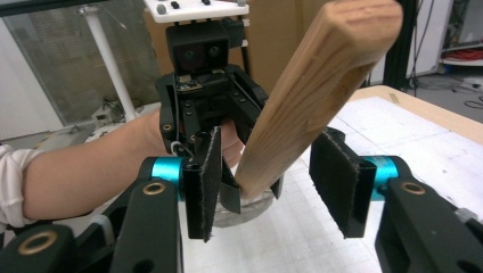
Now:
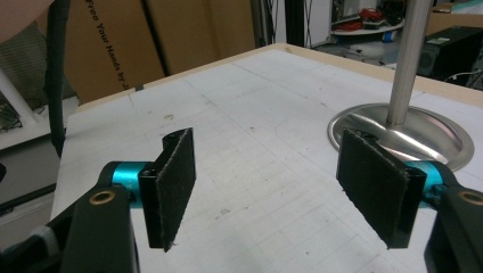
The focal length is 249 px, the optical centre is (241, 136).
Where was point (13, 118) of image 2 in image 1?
[120, 114]
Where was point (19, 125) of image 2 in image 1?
[123, 121]
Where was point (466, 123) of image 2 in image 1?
out of view
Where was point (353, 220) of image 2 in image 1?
out of view
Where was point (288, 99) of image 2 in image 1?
hidden
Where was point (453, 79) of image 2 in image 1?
out of view
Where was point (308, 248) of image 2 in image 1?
out of view
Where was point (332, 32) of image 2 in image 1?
[440, 60]
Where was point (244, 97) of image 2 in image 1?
hidden
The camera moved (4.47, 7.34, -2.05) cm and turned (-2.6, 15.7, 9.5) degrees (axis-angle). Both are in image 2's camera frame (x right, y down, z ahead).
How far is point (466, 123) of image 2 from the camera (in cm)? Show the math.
In image 1: out of view, so can't triangulate
Depth by eye: about 28.9 cm
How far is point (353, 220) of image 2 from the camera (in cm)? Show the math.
In image 1: out of view, so can't triangulate
Depth by eye: about 20.8 cm
